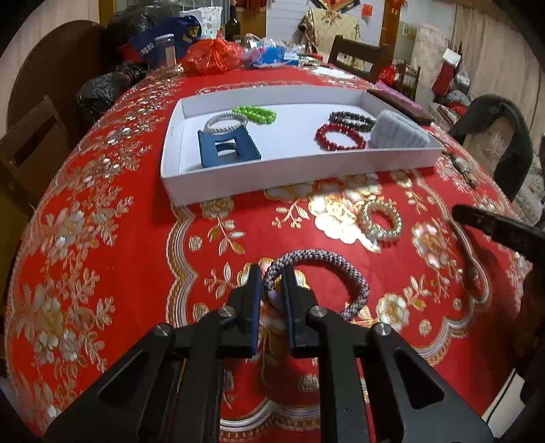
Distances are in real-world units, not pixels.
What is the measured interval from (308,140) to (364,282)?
0.178 metres

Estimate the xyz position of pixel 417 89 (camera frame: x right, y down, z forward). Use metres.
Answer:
(2.337, -2.111, 2.198)

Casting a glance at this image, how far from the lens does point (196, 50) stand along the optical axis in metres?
0.494

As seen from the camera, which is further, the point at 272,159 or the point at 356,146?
the point at 356,146

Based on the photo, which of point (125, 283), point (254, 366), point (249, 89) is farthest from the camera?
point (249, 89)

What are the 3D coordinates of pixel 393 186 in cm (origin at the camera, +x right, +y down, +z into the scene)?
(13.1, -3.9, 19.2)

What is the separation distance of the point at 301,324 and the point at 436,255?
5.86 inches

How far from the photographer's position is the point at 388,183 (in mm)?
195

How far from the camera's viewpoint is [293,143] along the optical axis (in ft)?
0.750

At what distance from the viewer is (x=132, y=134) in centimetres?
26.7

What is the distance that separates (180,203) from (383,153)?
0.639ft

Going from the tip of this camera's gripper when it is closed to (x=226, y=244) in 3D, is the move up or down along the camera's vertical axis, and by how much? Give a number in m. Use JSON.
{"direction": "up", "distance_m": 0.020}

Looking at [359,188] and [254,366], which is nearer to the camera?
[254,366]

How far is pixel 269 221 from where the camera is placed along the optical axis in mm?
160

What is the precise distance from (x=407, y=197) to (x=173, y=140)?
25.5 centimetres

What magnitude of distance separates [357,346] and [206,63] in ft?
2.424

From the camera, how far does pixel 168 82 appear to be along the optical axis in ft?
1.649

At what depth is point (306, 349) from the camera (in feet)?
0.211

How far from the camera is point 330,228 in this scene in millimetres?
156

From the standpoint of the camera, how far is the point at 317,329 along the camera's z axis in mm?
71

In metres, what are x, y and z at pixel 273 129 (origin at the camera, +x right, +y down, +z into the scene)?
(0.004, -0.119, 0.249)

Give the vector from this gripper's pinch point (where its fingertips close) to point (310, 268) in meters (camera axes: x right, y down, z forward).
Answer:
(0.027, -0.005, 0.004)

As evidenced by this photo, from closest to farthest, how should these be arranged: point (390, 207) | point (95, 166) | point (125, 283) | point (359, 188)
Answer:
point (125, 283)
point (390, 207)
point (359, 188)
point (95, 166)

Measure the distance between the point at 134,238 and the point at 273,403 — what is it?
155 millimetres

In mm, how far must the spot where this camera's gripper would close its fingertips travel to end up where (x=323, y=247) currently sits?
44

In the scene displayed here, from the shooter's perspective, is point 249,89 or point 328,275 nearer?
point 328,275

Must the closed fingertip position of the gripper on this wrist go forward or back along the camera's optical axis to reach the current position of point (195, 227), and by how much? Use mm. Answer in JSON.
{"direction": "forward", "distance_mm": 24}
